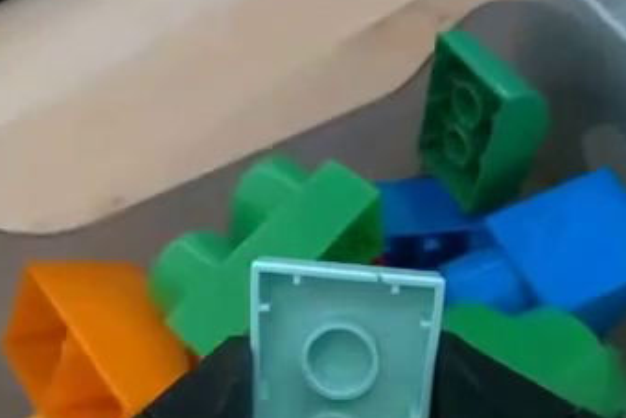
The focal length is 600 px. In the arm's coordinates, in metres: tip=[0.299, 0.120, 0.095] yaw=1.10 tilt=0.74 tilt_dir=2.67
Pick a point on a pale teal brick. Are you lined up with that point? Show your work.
Pale teal brick: pixel (339, 411)
Going straight down, the gripper lands at: (332, 356)
Error right in the image ≈ 0.001 m
Error up in the image ≈ -0.011 m
Image right, in the arm's axes = (cos(yaw), sin(yaw)) = (cos(1.10), sin(1.10)) = (0.454, 0.891)
Image up, in the arm's axes = (-sin(yaw), cos(yaw)) = (-0.891, 0.454)
Move = error right · image right + error up · image up = 0.001 · (0.454, 0.891) + (-0.011) · (-0.891, 0.454) = (0.010, -0.004) m
Target = tip + move = (0.299, 0.120) + (0.010, -0.004) = (0.309, 0.116) m
Length of the move = √(0.010² + (-0.004)²) = 0.011 m
Lined up (within 0.02 m)? 0.011 < 0.02, so yes
